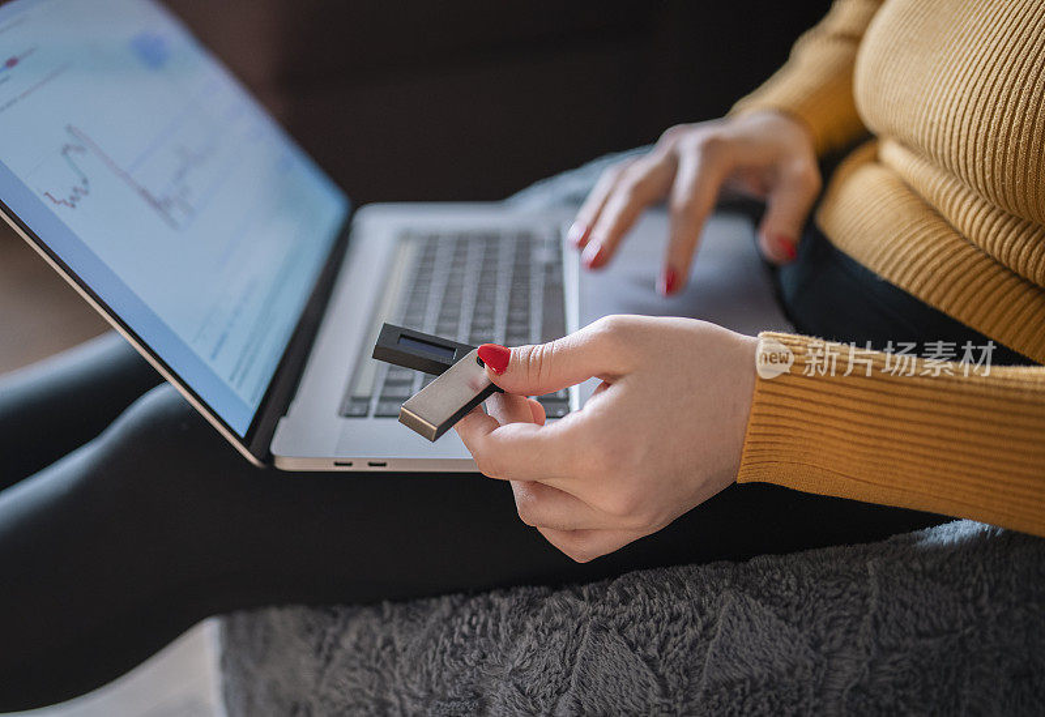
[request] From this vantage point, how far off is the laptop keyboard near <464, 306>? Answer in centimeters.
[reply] 54.6 cm
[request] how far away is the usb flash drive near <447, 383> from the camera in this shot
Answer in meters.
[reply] 0.378 m
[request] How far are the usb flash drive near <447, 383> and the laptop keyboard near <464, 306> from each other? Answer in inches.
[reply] 6.8 in
